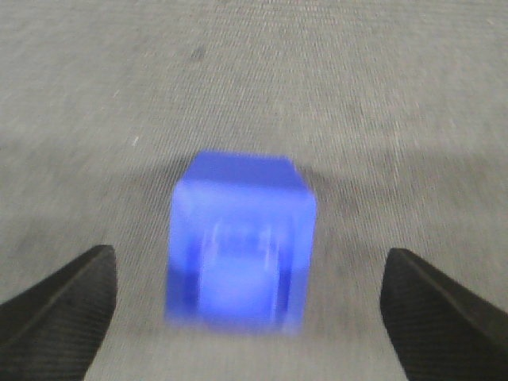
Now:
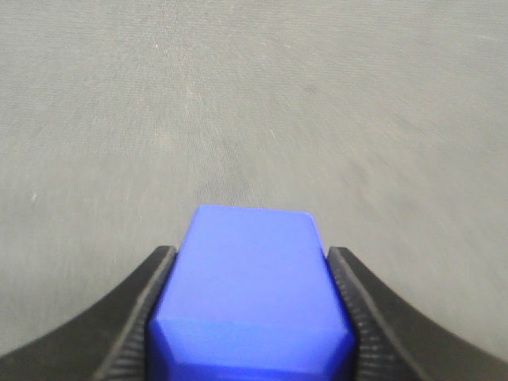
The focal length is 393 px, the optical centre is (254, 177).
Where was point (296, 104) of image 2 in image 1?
[180, 81]
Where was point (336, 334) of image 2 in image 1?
moved
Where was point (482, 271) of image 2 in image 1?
hidden
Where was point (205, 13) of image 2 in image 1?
out of view
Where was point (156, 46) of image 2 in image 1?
out of view
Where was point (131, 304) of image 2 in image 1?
on the gripper
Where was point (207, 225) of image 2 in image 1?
moved
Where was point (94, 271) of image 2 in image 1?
out of view
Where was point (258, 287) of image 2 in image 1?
moved
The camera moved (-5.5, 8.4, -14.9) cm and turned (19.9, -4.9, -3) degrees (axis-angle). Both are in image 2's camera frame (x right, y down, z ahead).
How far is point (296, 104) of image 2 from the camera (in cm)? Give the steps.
In image 1: (180, 81)
Lens distortion: small
Without the rotation = (180, 81) rotated by (-19.9, 4.9, 3) degrees = (217, 217)
Disparity in y = 217 - 104 = 113 px
Pixels from centre = 217 - 177 = 40 px
Depth = (focal length * move down - pixels from centre * move ahead) / disparity = (393 * 8.4 - 40 * (-14.9)) / 113 = (3301.2 - (-596)) / 113 = 3897.2 / 113 = 34.5 cm
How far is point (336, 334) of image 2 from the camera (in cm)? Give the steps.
In image 1: it moved, so can't triangulate
Depth ≈ 8.3 cm
